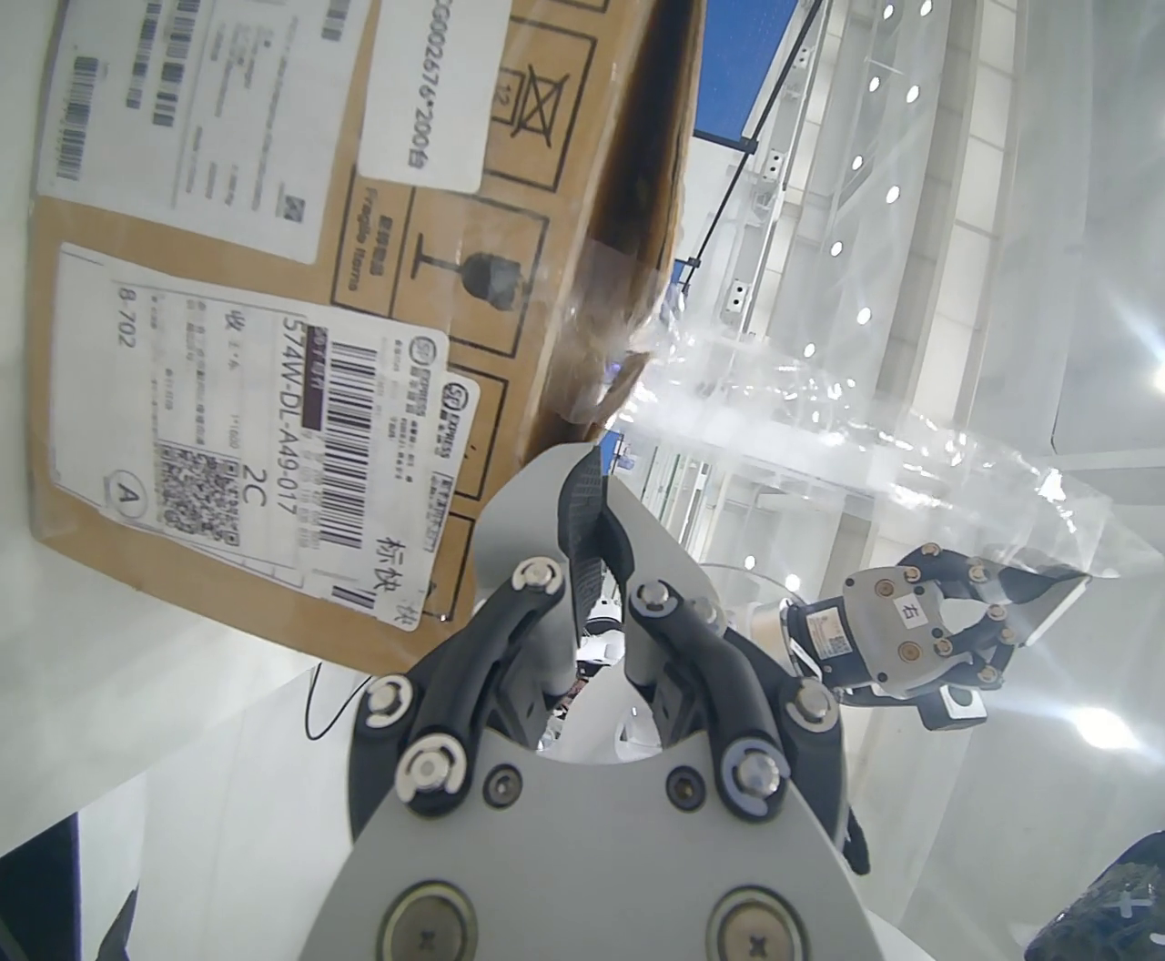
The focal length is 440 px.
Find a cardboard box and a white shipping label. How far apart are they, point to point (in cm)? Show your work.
Cardboard box: at (576, 205), depth ~ 9.6 cm
White shipping label: at (439, 51), depth ~ 8.9 cm
Difference across the image ~ 4.4 cm
Depth difference = 9.6 - 8.9 = 0.7 cm
Straight-line distance = sqrt(difference across the image**2 + depth difference**2) = sqrt(4.4**2 + 0.7**2) = 4.5 cm
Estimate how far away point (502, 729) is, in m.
0.07
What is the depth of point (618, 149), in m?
0.10
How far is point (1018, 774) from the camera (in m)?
3.06
